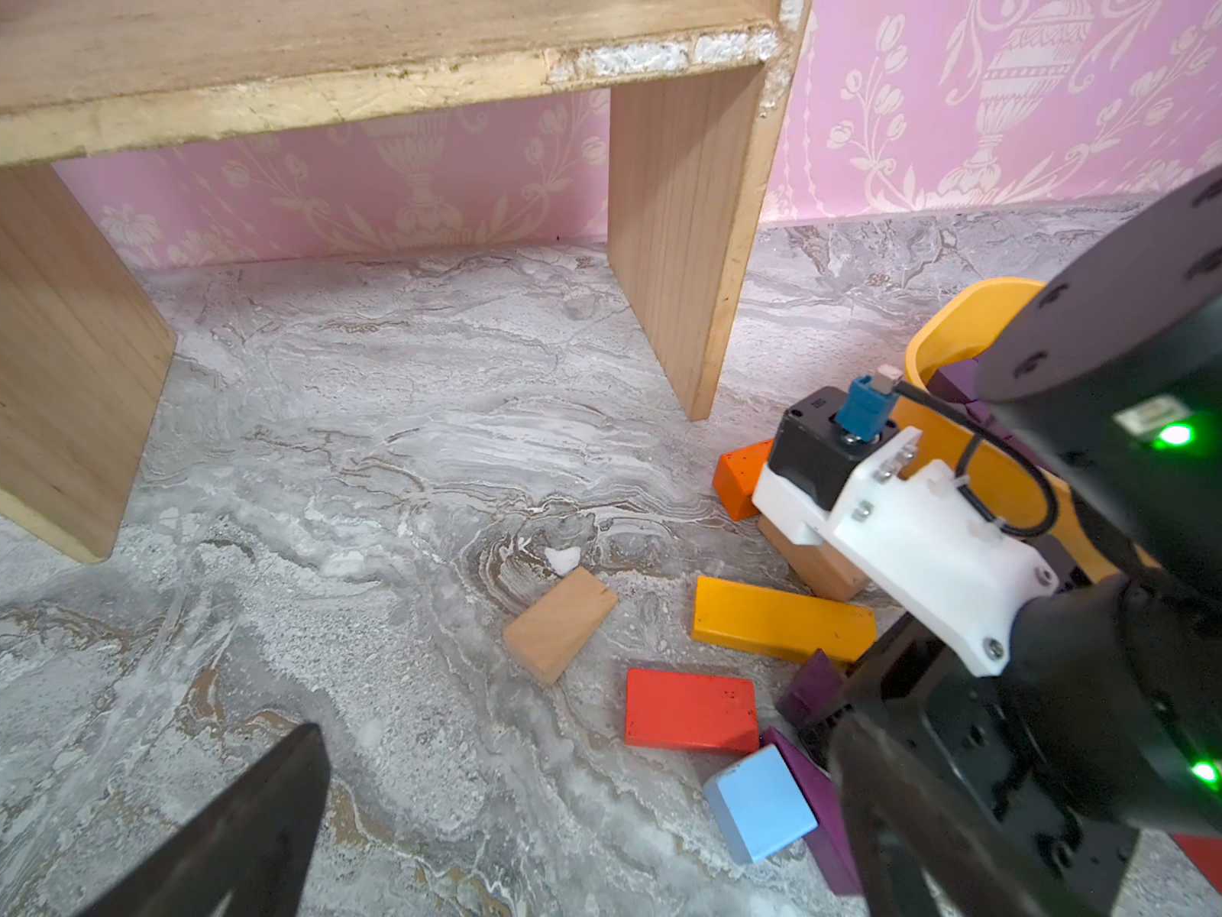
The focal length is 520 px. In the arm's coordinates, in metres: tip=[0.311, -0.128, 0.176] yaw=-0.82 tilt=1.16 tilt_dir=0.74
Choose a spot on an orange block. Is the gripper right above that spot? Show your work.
Orange block: pixel (737, 472)
Spot straight below the gripper: (577, 834)
Offset right in the image ~ 0.093 m
Offset up in the image ~ 0.160 m
Image right, in the arm's axes = (cos(yaw), sin(yaw)) = (cos(-0.82), sin(-0.82)) = (0.682, -0.731)
Image up, in the arm's axes = (-sin(yaw), cos(yaw)) = (0.731, 0.682)
Move = offset right * image right + offset up * image up = 0.093 * (0.682, -0.731) + 0.160 * (0.731, 0.682) = (0.180, 0.041) m
Goal = tip + move = (0.311, -0.128) + (0.180, 0.041) = (0.491, -0.087) m
Distance to move = sqrt(0.180**2 + 0.041**2) = 0.185 m
Lined up (within 0.02 m)? 0.185 >= 0.02, so no
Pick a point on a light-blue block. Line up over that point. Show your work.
Light-blue block: pixel (758, 804)
Spot straight below the gripper: (577, 834)
Offset right in the image ~ 0.072 m
Offset up in the image ~ 0.007 m
Image right, in the arm's axes = (cos(yaw), sin(yaw)) = (cos(-0.82), sin(-0.82)) = (0.682, -0.731)
Image up, in the arm's axes = (-sin(yaw), cos(yaw)) = (0.731, 0.682)
Move = offset right * image right + offset up * image up = 0.072 * (0.682, -0.731) + 0.007 * (0.731, 0.682) = (0.054, -0.048) m
Goal = tip + move = (0.311, -0.128) + (0.054, -0.048) = (0.365, -0.176) m
Distance to move = sqrt(0.054**2 + (-0.048)**2) = 0.072 m
Lined up before the move (within 0.02 m)? 0.072 >= 0.02, so no
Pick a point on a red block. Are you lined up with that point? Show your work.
Red block: pixel (686, 711)
Spot straight below the gripper: (577, 834)
Offset right in the image ~ 0.050 m
Offset up in the image ~ 0.042 m
Image right, in the arm's axes = (cos(yaw), sin(yaw)) = (cos(-0.82), sin(-0.82)) = (0.682, -0.731)
Image up, in the arm's axes = (-sin(yaw), cos(yaw)) = (0.731, 0.682)
Move = offset right * image right + offset up * image up = 0.050 * (0.682, -0.731) + 0.042 * (0.731, 0.682) = (0.065, -0.008) m
Goal = tip + move = (0.311, -0.128) + (0.065, -0.008) = (0.376, -0.136) m
Distance to move = sqrt(0.065**2 + (-0.008)**2) = 0.065 m
Lined up (within 0.02 m)? 0.065 >= 0.02, so no
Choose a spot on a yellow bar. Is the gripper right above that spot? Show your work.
Yellow bar: pixel (752, 619)
Spot straight below the gripper: (577, 834)
Offset right in the image ~ 0.090 m
Offset up in the image ~ 0.083 m
Image right, in the arm's axes = (cos(yaw), sin(yaw)) = (cos(-0.82), sin(-0.82)) = (0.682, -0.731)
Image up, in the arm's axes = (-sin(yaw), cos(yaw)) = (0.731, 0.682)
Move = offset right * image right + offset up * image up = 0.090 * (0.682, -0.731) + 0.083 * (0.731, 0.682) = (0.122, -0.009) m
Goal = tip + move = (0.311, -0.128) + (0.122, -0.009) = (0.433, -0.137) m
Distance to move = sqrt(0.122**2 + (-0.009)**2) = 0.122 m
Lined up (within 0.02 m)? 0.122 >= 0.02, so no
